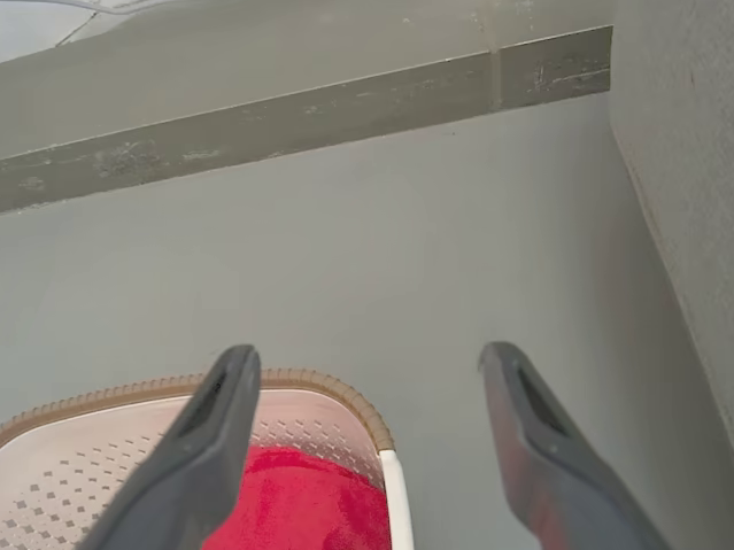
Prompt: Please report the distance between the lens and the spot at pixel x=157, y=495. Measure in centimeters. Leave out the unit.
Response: 7.3

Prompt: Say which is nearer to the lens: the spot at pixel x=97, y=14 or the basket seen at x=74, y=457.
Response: basket seen at x=74, y=457

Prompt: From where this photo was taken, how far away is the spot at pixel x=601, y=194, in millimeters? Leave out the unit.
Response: 506

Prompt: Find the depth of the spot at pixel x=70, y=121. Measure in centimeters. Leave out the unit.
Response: 66.1

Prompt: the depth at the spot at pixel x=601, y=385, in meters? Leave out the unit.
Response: 0.404

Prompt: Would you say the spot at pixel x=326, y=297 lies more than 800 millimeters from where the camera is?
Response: No

